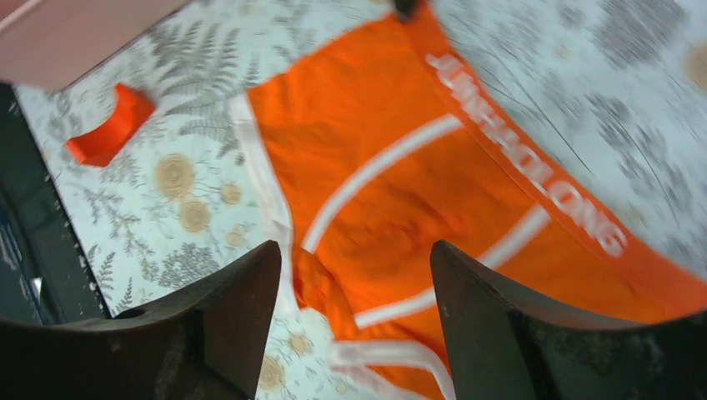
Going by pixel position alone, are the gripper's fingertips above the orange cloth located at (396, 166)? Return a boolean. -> false
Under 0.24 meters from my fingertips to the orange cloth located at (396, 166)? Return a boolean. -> true
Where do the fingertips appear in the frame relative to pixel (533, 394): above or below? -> above
